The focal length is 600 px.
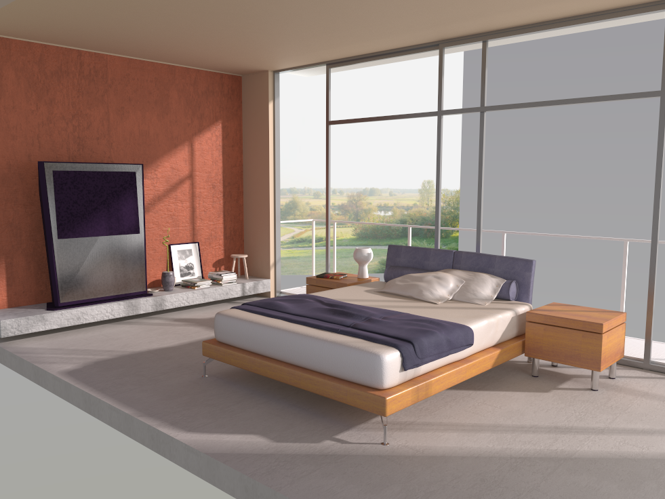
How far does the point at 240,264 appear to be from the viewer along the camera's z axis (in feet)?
29.1

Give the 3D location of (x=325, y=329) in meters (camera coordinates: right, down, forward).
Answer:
(-0.05, 0.59, 4.40)

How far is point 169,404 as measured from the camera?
447 centimetres

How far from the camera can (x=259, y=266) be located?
8.66 meters

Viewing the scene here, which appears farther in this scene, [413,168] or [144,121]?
[413,168]

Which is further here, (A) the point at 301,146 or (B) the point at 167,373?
(A) the point at 301,146

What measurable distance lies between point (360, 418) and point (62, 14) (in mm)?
4451

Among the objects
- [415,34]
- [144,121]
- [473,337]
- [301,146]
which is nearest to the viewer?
[473,337]

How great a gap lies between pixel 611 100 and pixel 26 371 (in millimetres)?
5860

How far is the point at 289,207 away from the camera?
83.2ft

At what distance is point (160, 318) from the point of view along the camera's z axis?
7.27m

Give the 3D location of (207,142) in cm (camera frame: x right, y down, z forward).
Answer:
(-172, -148, 827)

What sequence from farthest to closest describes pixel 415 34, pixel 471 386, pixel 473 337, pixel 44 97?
pixel 44 97
pixel 415 34
pixel 471 386
pixel 473 337

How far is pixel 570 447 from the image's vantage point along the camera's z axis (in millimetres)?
3768

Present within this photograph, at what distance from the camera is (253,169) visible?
8.59 meters

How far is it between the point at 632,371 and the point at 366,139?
21.0m

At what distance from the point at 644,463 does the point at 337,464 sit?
182 cm

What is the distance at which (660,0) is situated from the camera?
5.01 metres

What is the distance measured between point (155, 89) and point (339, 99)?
1819 cm

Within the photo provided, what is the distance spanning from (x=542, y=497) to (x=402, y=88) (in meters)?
23.8

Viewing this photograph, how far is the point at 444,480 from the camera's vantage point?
3349 mm

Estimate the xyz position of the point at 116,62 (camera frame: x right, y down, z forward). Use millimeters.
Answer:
(-2596, -2243, 7214)

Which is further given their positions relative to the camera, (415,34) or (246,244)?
(246,244)
